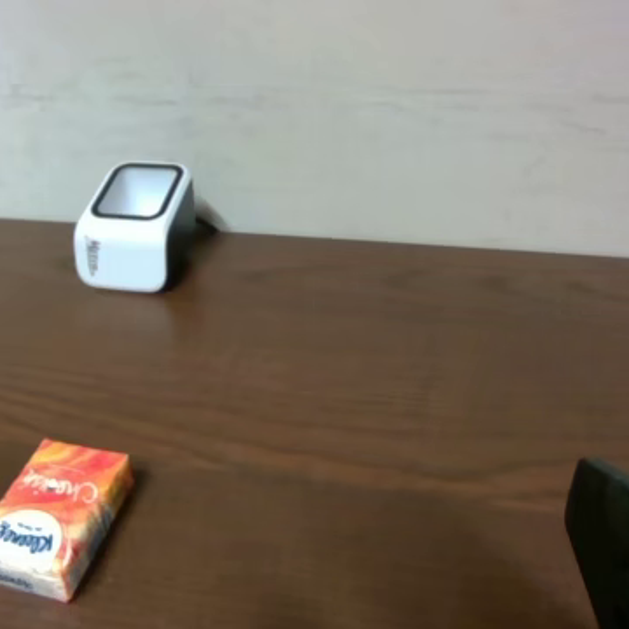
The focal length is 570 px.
1. Tool tip moves 2.2 inches along its heading. Still short of the orange box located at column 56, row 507 afterwards? (yes/no)
yes
2. distance left right from fingers to the orange box (inches)?
left: 4.1
